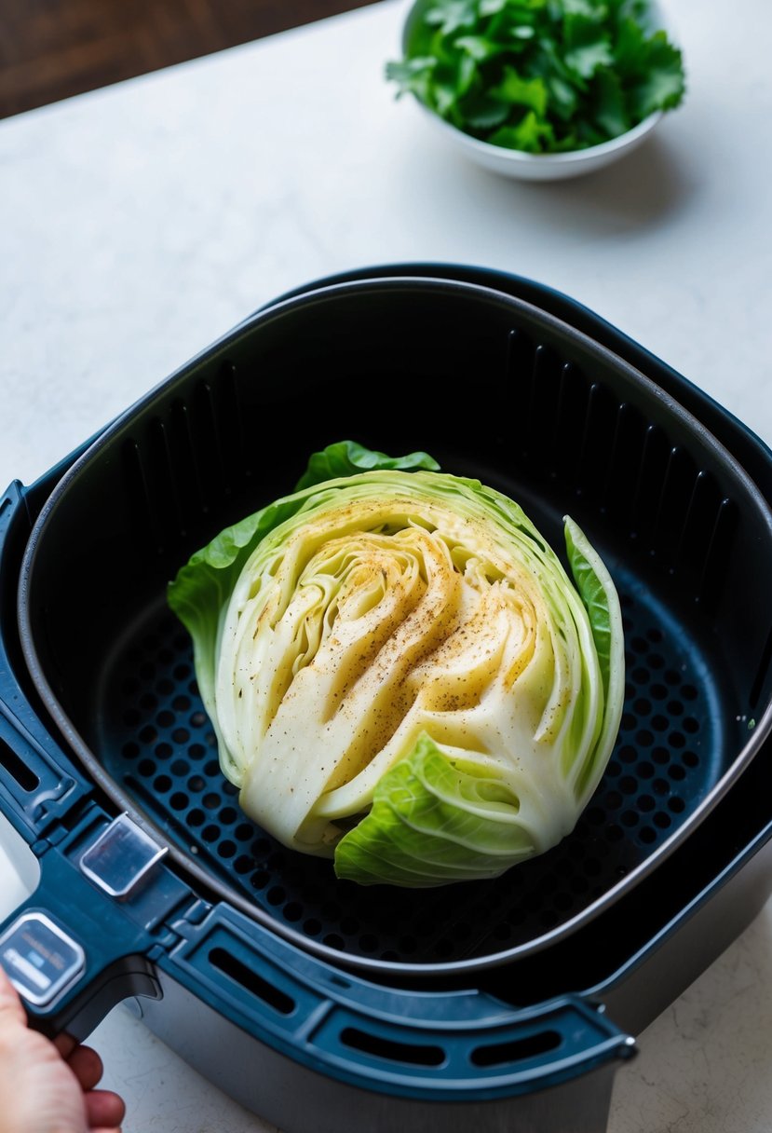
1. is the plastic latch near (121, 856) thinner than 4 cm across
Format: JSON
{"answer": true}
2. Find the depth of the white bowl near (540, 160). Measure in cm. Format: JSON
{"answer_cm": 81}
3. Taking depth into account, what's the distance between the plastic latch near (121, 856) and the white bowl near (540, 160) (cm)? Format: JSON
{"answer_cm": 37}
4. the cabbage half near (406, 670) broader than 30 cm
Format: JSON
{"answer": false}
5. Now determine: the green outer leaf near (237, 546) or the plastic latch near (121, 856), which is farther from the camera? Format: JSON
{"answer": "green outer leaf"}
